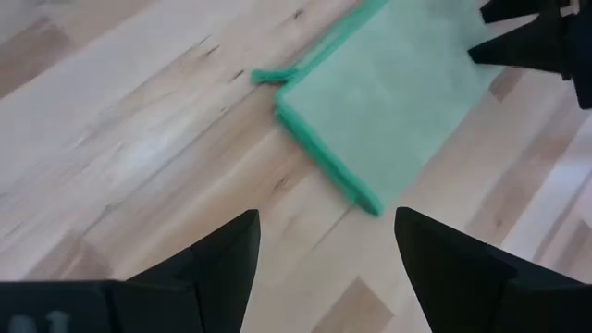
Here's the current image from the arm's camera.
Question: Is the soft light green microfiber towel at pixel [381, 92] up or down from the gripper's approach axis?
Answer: up

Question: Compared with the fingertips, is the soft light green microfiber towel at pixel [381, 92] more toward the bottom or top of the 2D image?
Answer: top

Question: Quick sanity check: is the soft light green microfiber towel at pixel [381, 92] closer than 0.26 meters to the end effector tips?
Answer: yes

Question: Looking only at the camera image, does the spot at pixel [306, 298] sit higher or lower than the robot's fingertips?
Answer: lower

